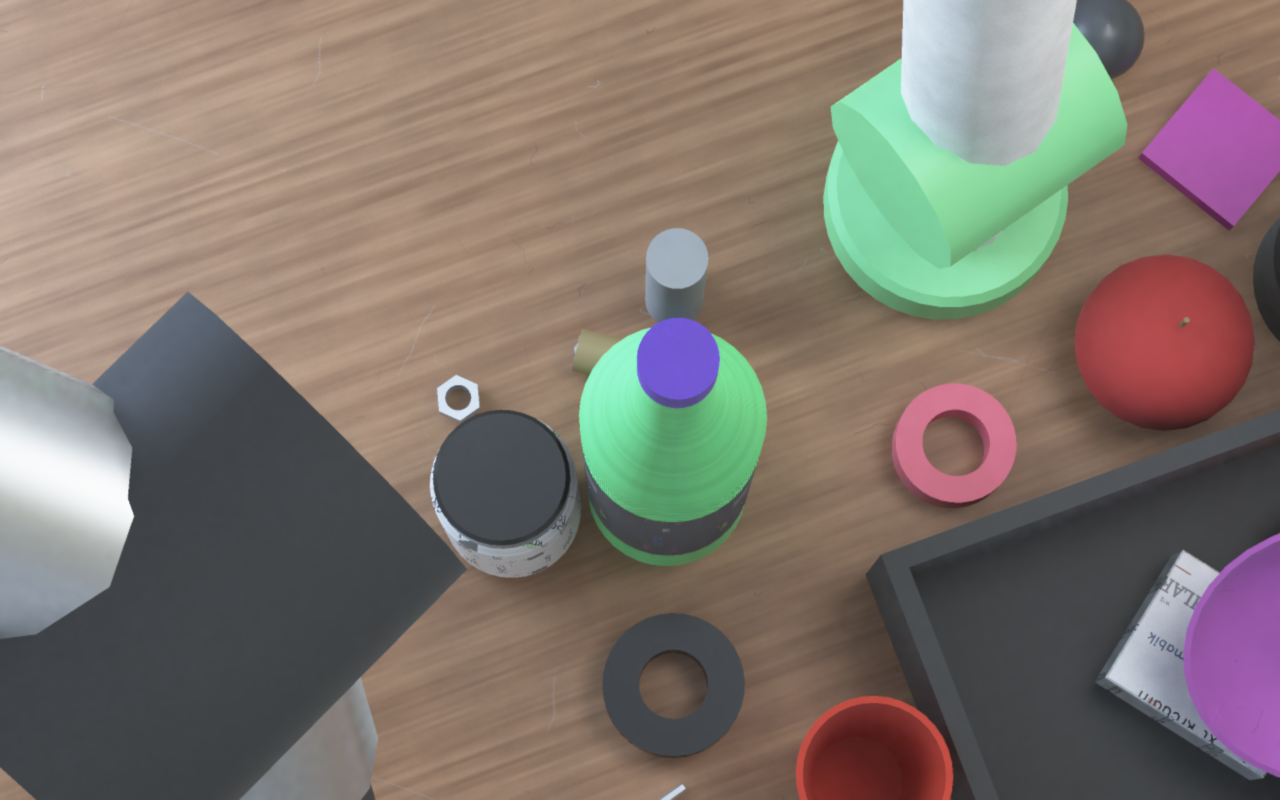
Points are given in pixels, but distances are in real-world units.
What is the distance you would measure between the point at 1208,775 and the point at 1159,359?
0.653 ft

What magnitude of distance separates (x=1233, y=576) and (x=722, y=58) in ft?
1.174

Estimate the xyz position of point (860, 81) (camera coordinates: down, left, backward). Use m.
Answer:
(-0.157, -0.109, -1.221)

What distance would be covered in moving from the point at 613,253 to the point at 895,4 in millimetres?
189

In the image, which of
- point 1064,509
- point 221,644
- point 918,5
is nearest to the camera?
point 221,644

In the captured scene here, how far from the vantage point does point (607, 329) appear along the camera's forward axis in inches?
47.12

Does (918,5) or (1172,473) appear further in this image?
(1172,473)

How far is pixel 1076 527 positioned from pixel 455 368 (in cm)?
30.7

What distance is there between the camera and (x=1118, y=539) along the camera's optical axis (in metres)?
1.175

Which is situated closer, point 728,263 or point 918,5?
point 918,5

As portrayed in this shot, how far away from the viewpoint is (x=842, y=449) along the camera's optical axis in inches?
46.69

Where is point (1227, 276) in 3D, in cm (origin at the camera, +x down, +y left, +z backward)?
(-6.0, -28.6, -120.3)

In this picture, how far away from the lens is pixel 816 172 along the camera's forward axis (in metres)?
1.212

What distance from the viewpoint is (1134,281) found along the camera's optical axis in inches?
44.66

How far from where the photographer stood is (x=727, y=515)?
1.073 metres

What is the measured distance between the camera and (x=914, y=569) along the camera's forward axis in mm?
1123

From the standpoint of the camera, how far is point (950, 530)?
3.619 ft

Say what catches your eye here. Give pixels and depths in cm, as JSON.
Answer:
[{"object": "tile", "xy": [1218, 149], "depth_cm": 120.5}, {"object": "jar", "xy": [506, 493], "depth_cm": 107.6}]
